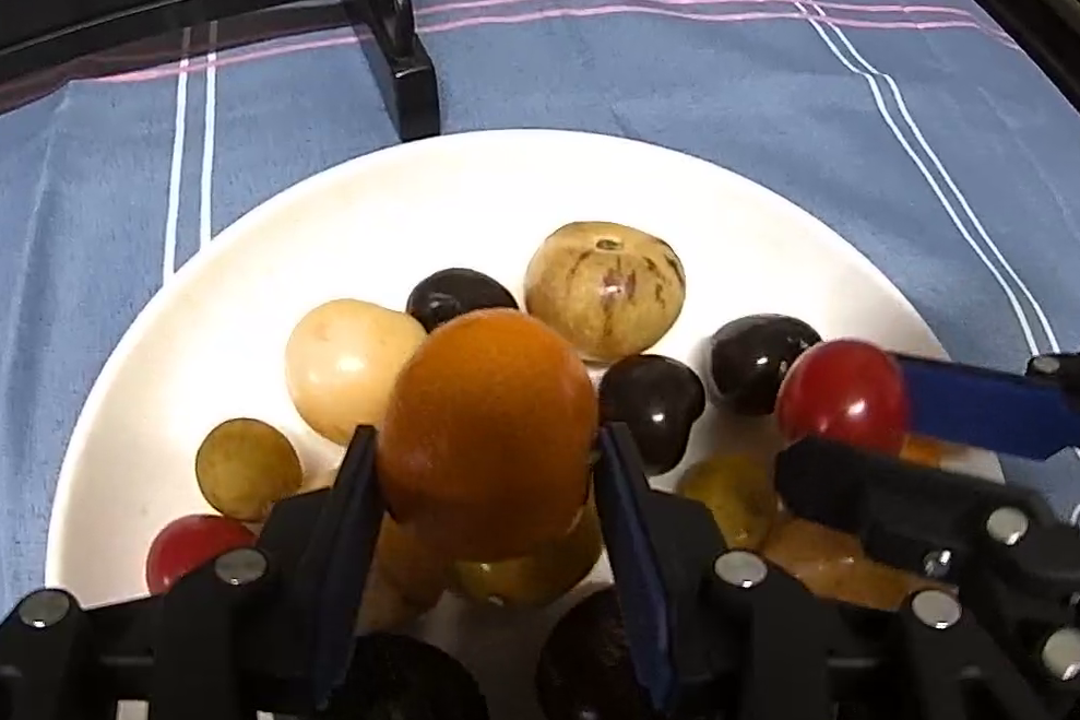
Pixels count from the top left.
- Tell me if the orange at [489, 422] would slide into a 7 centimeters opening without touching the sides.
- Yes
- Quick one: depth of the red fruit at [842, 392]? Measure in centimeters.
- 11.6 centimeters
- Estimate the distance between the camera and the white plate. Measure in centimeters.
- 19.4 centimeters
